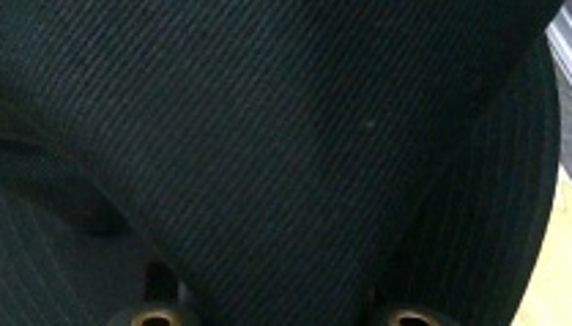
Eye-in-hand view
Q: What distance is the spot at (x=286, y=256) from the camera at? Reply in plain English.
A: Maybe 7.6 centimetres.
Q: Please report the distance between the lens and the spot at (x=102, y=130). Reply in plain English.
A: 7.5 centimetres.
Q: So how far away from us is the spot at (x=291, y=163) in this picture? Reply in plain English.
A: That's 7.5 centimetres.
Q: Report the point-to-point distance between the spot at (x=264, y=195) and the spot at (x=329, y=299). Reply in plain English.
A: Straight line: 1.6 centimetres.
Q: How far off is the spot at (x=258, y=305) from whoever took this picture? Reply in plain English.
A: It's roughly 7.7 centimetres from the lens.
